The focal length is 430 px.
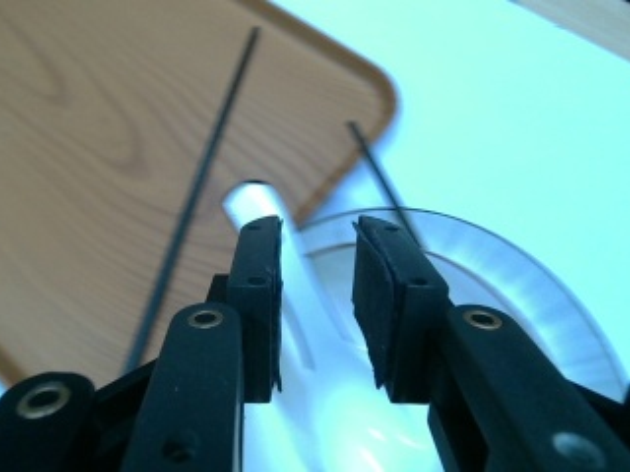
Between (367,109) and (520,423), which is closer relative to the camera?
(520,423)

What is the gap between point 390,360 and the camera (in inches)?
3.20

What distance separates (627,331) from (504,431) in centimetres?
23.0

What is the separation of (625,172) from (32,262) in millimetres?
347

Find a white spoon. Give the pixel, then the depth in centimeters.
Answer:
(252, 201), 14.3 centimeters

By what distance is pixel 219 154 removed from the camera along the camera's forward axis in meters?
0.249

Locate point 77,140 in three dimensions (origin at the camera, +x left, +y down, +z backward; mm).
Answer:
(141, -57, -243)

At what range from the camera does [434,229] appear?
21.6 cm

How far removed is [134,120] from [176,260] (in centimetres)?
9.6

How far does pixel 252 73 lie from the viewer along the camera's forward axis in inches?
10.85

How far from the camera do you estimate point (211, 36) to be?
0.285m

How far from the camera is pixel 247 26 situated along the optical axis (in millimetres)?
292

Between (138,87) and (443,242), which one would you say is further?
(138,87)

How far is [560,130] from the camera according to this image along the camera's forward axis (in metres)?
0.285

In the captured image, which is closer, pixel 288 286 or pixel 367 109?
pixel 288 286

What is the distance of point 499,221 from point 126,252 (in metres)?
0.208

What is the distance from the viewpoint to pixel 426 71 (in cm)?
29.3

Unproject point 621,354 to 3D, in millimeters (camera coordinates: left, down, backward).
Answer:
(-155, 61, -229)
